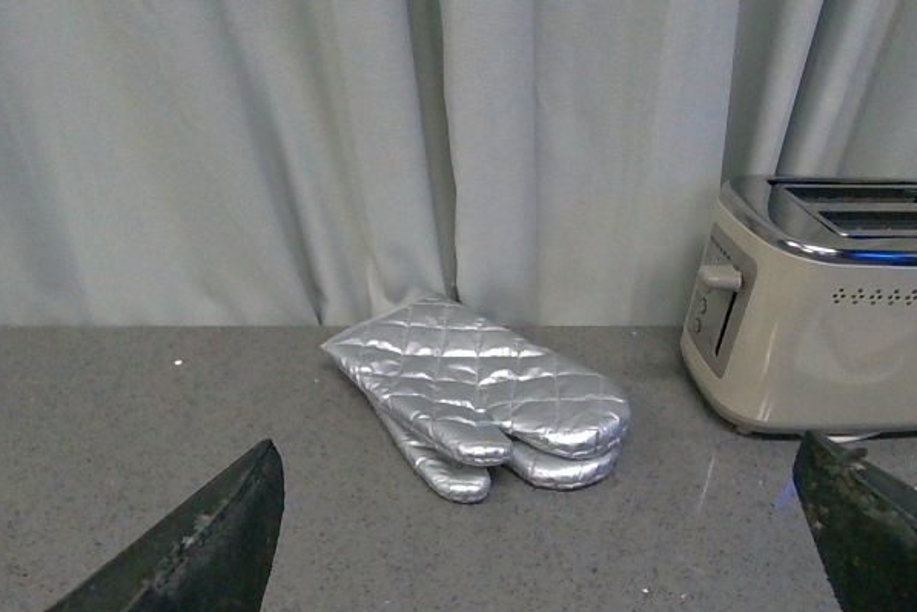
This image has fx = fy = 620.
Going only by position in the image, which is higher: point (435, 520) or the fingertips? the fingertips
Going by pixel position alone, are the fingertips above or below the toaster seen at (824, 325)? below
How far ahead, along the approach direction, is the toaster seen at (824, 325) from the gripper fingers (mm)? 325 millimetres
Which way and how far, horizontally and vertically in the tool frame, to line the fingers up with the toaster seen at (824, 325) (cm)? 25.5 centimetres right / 15.3 centimetres down
